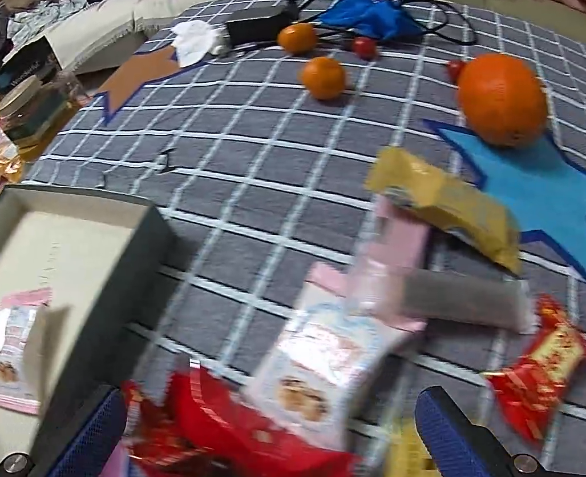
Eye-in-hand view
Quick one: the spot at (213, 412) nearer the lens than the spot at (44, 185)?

Yes

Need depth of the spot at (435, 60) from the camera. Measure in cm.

28.1

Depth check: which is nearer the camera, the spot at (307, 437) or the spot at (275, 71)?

spot at (307, 437)

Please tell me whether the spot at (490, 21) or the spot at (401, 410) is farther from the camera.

spot at (490, 21)

